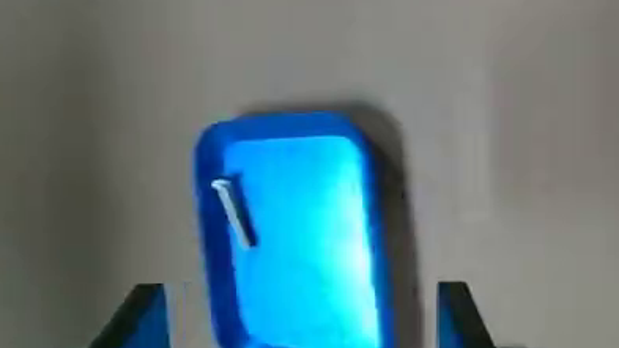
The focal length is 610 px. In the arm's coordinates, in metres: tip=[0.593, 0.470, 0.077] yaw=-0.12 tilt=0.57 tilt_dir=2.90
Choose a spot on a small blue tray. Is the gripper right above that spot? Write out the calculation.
Small blue tray: at (265, 235)
Where the gripper would land: (429, 226)
Offset right in the image ≈ -0.074 m
Offset up in the image ≈ -0.014 m
Image right, in the arm's axes = (cos(yaw), sin(yaw)) = (cos(-0.12), sin(-0.12)) = (0.993, -0.120)
Image up, in the arm's axes = (-sin(yaw), cos(yaw)) = (0.120, 0.993)
Move = offset right * image right + offset up * image up = -0.074 * (0.993, -0.120) + (-0.014) * (0.120, 0.993) = (-0.075, -0.005) m
Target = tip + move = (0.593, 0.470) + (-0.075, -0.005) = (0.518, 0.465) m
Length of the move = sqrt((-0.075)^2 + (-0.005)^2) = 0.075 m
Lined up (within 0.02 m)? 0.075 >= 0.02, so no
